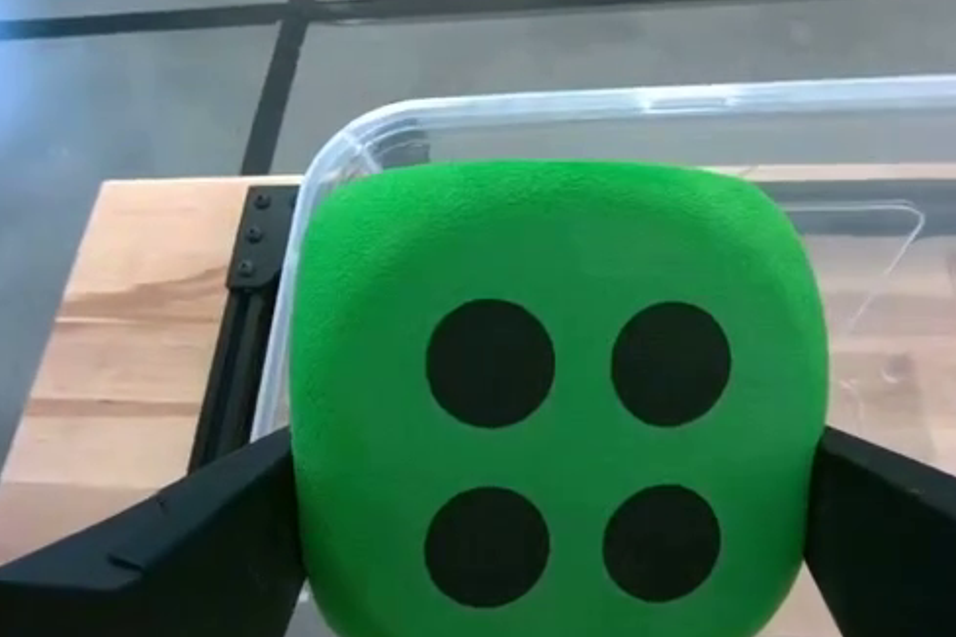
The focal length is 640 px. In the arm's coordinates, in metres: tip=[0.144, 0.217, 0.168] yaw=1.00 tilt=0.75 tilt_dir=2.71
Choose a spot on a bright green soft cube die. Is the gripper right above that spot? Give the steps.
Bright green soft cube die: at (552, 467)
Going straight down, the gripper lands at: (556, 438)
Error right in the image ≈ 0.000 m
Error up in the image ≈ -0.009 m
Image right, in the arm's axes = (cos(yaw), sin(yaw)) = (cos(1.00), sin(1.00)) = (0.540, 0.841)
Image up, in the arm's axes = (-sin(yaw), cos(yaw)) = (-0.841, 0.540)
Move = error right * image right + error up * image up = 0.000 * (0.540, 0.841) + (-0.009) * (-0.841, 0.540) = (0.008, -0.005) m
Target = tip + move = (0.144, 0.217) + (0.008, -0.005) = (0.152, 0.212) m
Length of the move = sqrt(0.008^2 + (-0.005)^2) = 0.009 m
Lined up (within 0.02 m)? 0.009 < 0.02, so yes
